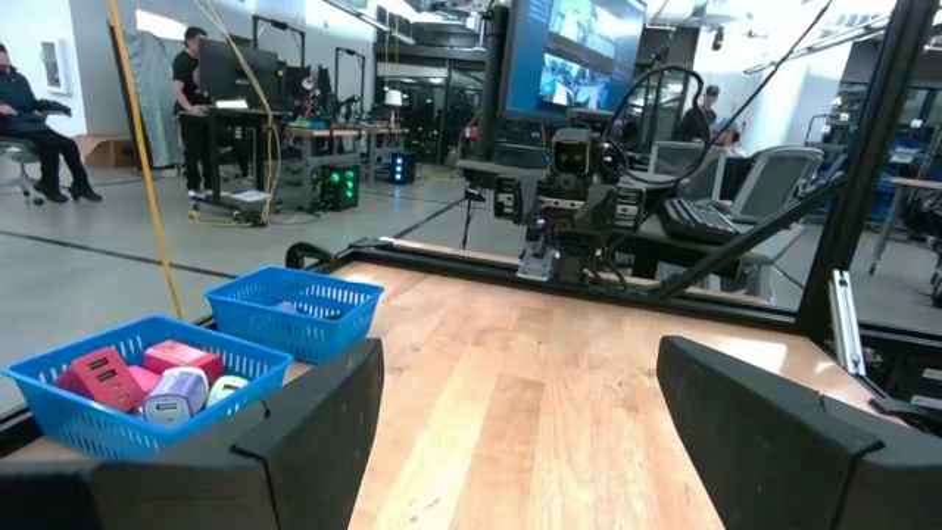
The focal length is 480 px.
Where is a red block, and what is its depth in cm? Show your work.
Position in the image: (168, 355)
Edges: (145, 353), (223, 369)
Apparent size = √((223 − 145)² + (369 − 353)²) = 80 px
Actual size ≈ 5.9 cm
Distance = focal length × actual size ÷ apparent size = 480 × 5.9 ÷ 80 = 35.4 cm
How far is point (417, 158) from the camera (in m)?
5.02
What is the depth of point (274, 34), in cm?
430.9
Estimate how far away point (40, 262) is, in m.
2.72
